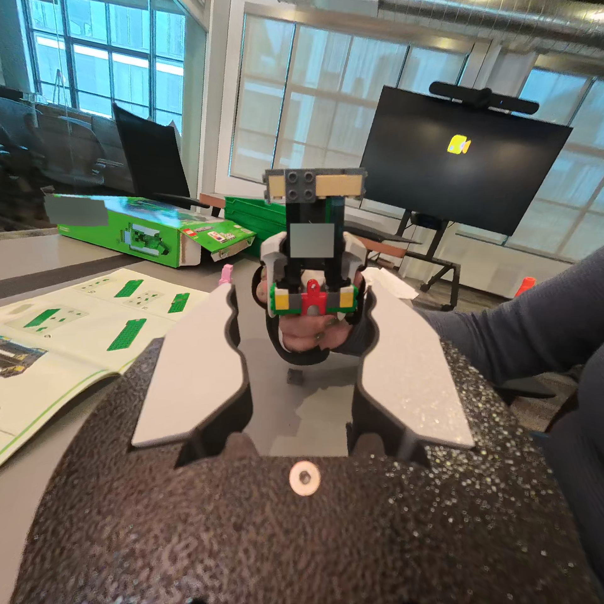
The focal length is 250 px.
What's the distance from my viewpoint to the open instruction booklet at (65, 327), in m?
0.273 meters

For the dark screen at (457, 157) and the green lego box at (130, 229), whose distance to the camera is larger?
the dark screen

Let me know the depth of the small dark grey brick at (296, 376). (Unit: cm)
28.9 centimeters

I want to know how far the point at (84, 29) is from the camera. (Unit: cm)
364.4 centimeters

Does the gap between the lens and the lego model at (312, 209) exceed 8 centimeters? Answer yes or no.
yes

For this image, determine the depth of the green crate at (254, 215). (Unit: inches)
25.2 inches

